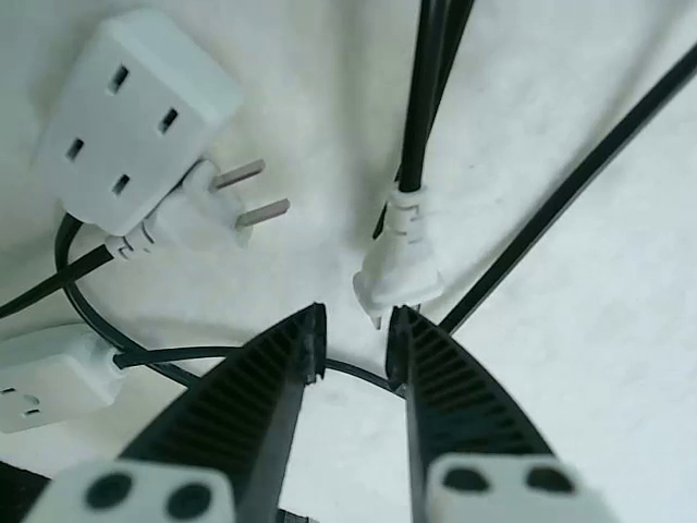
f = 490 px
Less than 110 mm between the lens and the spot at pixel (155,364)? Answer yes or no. no
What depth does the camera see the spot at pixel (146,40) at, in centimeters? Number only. 9.9
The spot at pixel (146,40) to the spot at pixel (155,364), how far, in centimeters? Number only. 11.3
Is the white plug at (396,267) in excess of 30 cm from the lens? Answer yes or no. no
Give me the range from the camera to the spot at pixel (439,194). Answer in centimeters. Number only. 13.2
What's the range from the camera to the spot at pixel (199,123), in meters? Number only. 0.104
